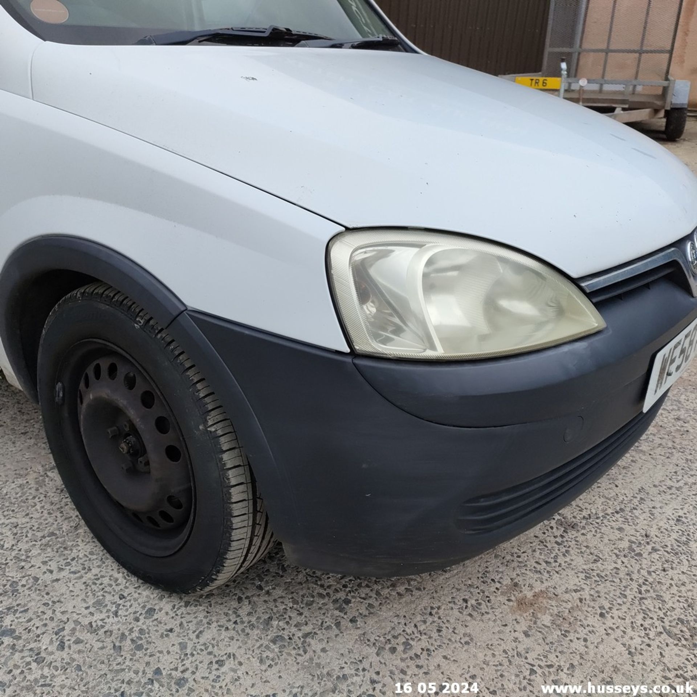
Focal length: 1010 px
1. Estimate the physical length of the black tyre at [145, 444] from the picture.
56 cm
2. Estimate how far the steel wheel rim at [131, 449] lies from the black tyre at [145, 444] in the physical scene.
7 cm
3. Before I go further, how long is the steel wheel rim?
40 cm
